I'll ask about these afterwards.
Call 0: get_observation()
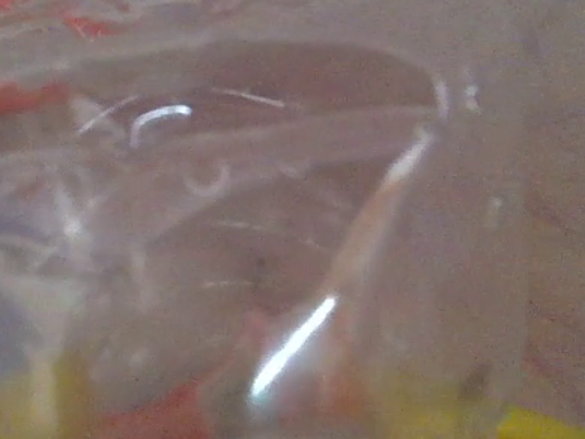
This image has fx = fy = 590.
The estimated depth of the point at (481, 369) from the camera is 28.0 centimetres.
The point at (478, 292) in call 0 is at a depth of 28.4 centimetres.
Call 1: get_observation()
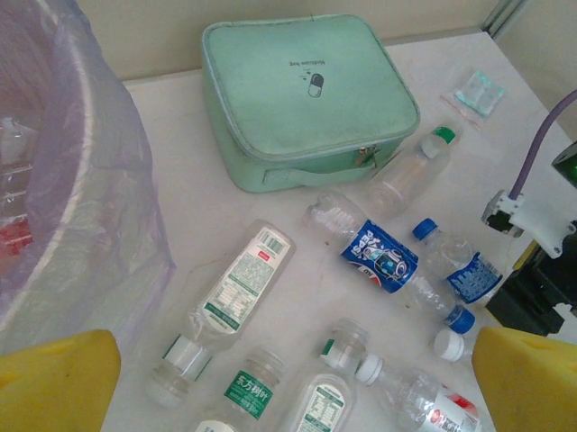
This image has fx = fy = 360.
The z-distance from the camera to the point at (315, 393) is 33.4 centimetres.
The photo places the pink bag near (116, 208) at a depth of 13.8 centimetres.
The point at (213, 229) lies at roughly 44.3 centimetres from the camera.
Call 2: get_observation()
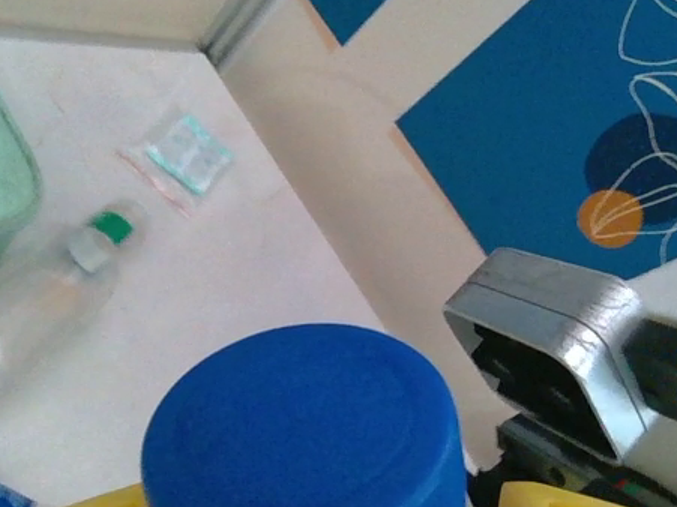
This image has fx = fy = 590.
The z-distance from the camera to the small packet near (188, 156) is 61.4 centimetres.
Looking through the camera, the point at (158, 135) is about 60.2 centimetres away.
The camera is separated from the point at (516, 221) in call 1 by 34.4 centimetres.
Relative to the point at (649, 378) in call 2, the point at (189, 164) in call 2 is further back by 48.6 centimetres.
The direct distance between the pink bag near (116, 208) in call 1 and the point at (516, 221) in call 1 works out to 35.5 centimetres.
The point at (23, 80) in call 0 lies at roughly 26.8 centimetres from the camera.
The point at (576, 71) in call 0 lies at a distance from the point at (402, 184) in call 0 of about 10.2 centimetres.
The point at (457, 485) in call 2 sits 6.6 centimetres from the camera.
